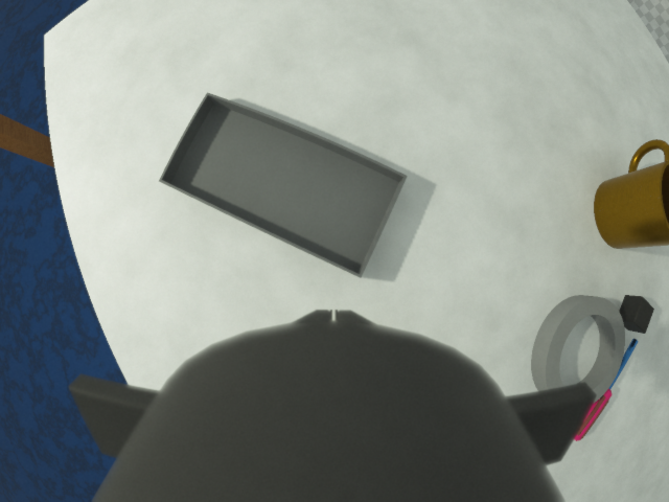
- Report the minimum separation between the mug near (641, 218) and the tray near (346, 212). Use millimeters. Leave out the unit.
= 205
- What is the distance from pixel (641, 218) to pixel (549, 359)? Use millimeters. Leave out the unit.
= 147
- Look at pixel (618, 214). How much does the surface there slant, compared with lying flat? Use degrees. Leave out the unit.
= 90
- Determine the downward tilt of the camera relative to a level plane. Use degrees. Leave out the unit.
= 88
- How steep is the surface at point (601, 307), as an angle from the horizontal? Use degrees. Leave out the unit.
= 0
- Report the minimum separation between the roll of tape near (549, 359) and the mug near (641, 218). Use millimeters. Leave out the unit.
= 58
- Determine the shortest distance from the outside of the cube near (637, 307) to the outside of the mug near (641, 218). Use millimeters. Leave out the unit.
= 49
